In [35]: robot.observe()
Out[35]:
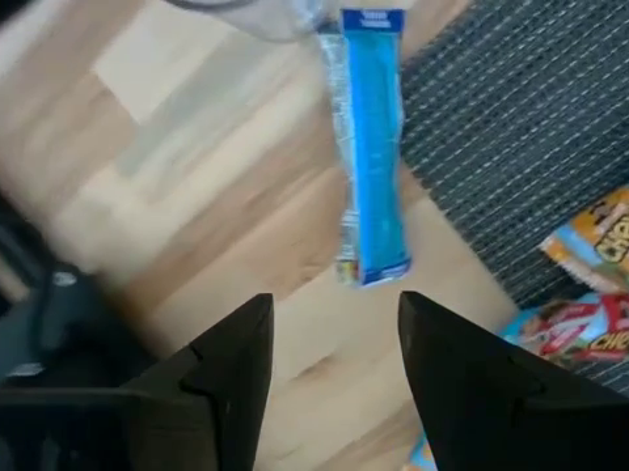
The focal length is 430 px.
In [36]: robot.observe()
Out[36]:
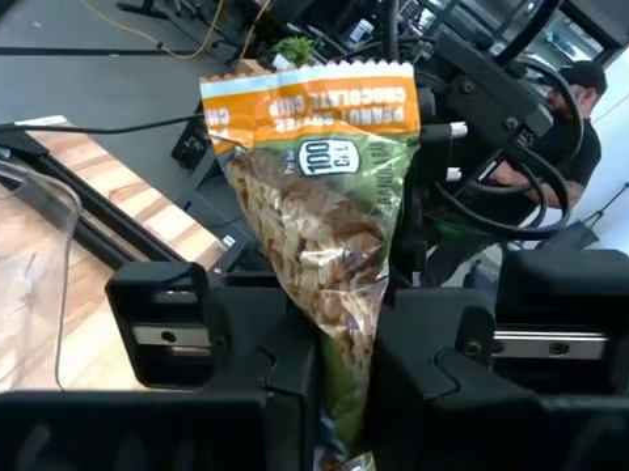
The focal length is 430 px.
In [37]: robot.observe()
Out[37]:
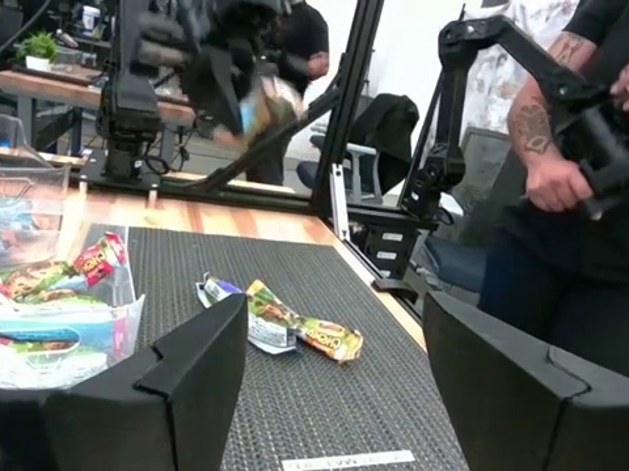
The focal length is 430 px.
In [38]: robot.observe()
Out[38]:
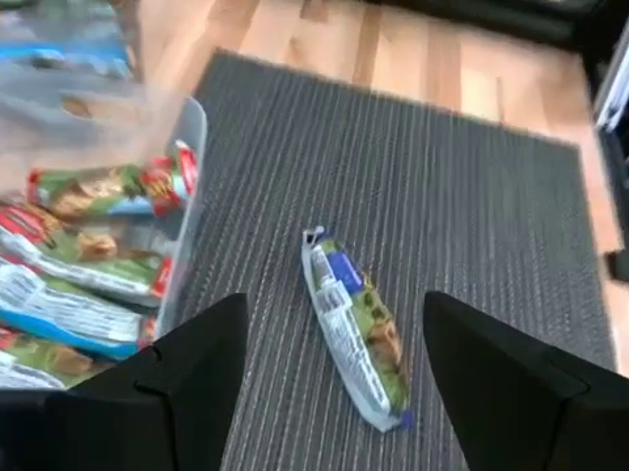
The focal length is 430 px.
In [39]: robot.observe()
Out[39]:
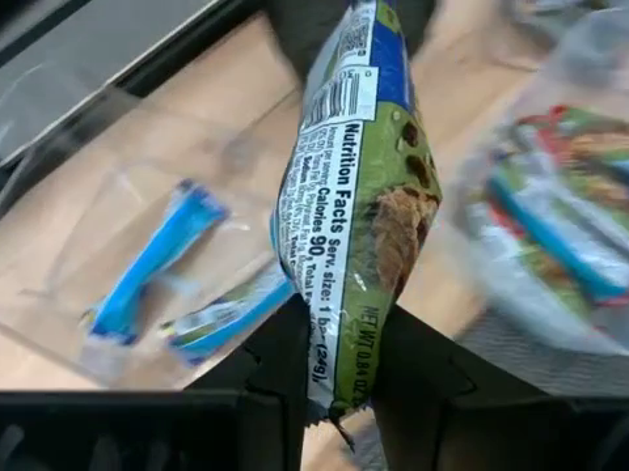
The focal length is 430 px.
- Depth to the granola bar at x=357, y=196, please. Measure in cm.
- The camera is separated from the granola bar at x=357, y=196 by 9.3 cm.
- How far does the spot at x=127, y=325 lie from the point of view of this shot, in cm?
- The camera sees the spot at x=127, y=325 at a depth of 30.0 cm.
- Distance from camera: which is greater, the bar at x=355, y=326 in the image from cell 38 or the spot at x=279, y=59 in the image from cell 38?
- Checking the bar at x=355, y=326 in the image from cell 38 against the spot at x=279, y=59 in the image from cell 38, the farther from the camera turns out to be the spot at x=279, y=59 in the image from cell 38.
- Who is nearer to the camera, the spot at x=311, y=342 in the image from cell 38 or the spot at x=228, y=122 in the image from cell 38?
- Weighing the spot at x=311, y=342 in the image from cell 38 against the spot at x=228, y=122 in the image from cell 38 for camera distance, the nearer is the spot at x=311, y=342 in the image from cell 38.
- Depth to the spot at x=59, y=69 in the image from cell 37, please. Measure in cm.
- Seen from the camera, the spot at x=59, y=69 in the image from cell 37 lies at a depth of 201.8 cm.
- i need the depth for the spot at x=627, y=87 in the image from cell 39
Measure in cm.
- Seen from the camera, the spot at x=627, y=87 in the image from cell 39 lies at a depth of 35.3 cm.
